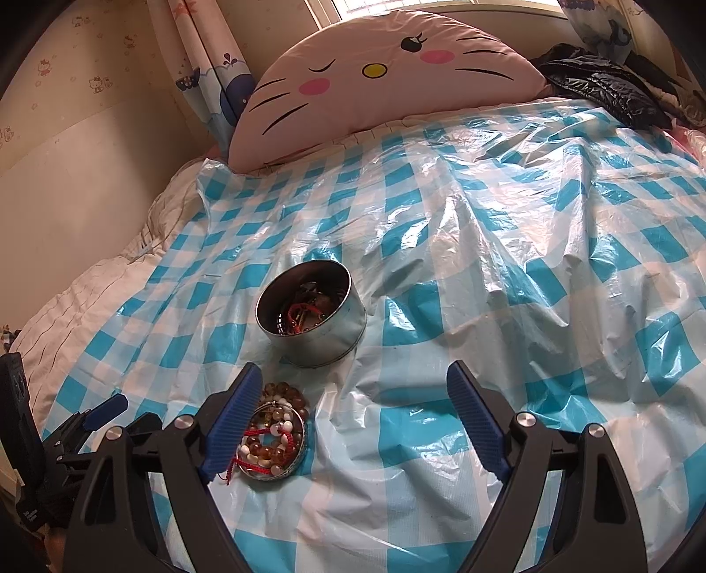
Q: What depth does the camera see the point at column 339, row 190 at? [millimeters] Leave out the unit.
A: 523
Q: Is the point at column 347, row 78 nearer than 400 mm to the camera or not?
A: no
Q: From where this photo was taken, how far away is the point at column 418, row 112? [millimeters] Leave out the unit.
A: 649
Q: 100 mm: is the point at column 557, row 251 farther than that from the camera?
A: yes
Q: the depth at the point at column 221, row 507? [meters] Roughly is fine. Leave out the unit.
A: 0.14
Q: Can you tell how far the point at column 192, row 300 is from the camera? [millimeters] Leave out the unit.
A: 392
